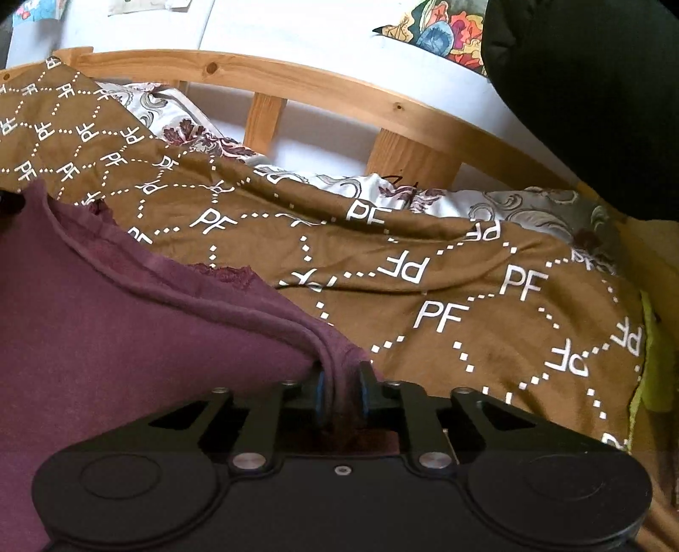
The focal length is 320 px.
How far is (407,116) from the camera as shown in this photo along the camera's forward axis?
0.360 metres

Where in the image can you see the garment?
[127,331]

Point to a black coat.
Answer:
[594,85]

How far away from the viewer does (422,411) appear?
7.8 centimetres

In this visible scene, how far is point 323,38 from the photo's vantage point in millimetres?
365

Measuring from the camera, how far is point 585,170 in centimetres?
17.8

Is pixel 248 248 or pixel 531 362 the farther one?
pixel 248 248

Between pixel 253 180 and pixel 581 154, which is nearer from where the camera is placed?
pixel 581 154

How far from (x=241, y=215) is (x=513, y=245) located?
8.50 inches

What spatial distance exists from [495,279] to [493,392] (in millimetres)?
83

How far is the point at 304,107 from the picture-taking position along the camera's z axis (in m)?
0.393

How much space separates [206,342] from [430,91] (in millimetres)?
447

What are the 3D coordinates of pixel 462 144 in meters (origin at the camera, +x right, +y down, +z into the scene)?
(0.156, -0.198, 0.365)

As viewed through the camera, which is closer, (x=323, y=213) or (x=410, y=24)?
(x=323, y=213)

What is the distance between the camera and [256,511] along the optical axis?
0.042 meters

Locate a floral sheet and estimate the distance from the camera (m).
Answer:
(425, 195), 0.340 m

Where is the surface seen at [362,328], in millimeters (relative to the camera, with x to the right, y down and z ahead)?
(12, 23, 212)

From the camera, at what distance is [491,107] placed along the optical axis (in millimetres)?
378

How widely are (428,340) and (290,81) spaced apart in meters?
0.378

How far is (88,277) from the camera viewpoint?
0.161m
